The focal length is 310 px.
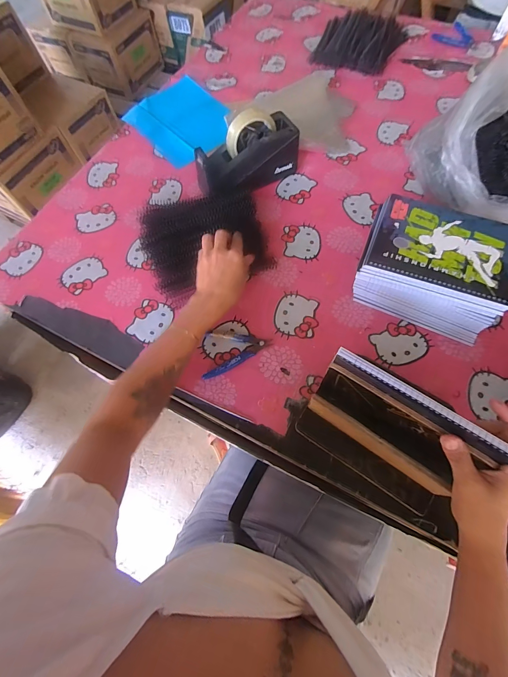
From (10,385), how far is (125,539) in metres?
0.816

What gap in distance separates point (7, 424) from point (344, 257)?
161.5 centimetres

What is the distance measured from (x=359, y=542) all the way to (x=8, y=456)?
1.534 m

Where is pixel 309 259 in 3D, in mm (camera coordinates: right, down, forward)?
(104, -148, 582)

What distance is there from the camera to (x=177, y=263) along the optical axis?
0.568 meters

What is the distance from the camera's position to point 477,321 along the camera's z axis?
0.459 m

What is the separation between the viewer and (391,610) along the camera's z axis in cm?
110.0

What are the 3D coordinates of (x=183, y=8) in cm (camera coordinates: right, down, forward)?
(-45.0, -210.7, 198.7)

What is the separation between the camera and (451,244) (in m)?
0.460

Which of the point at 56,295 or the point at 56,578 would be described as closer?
the point at 56,578

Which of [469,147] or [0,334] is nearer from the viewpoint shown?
[469,147]

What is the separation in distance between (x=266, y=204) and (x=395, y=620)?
1.405 metres

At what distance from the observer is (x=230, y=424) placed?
470 millimetres

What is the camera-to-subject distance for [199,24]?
80.28 inches

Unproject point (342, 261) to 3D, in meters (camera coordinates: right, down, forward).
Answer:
(0.163, -0.143, 0.575)

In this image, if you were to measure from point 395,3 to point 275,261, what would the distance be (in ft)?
7.197

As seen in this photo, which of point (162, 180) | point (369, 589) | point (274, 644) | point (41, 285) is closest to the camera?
point (274, 644)

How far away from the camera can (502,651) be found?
306 mm

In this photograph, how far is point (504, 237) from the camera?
45.1cm

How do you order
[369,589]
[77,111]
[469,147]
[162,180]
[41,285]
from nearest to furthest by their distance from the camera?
[469,147] → [369,589] → [41,285] → [162,180] → [77,111]

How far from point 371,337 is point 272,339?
0.530ft

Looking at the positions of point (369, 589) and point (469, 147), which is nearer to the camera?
point (469, 147)

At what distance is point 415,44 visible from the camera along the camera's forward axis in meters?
0.852
